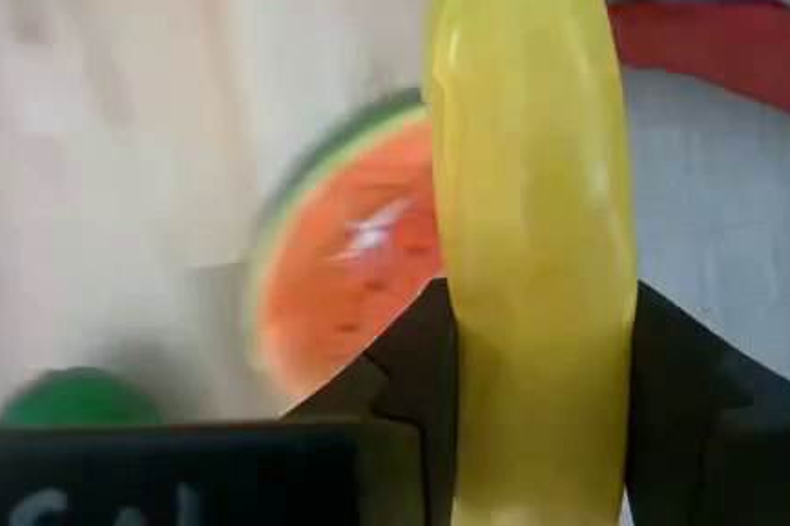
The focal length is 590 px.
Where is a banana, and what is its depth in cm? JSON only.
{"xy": [530, 181], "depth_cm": 8.0}
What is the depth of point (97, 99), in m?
0.232
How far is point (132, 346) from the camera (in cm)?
23.9
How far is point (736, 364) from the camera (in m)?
0.070
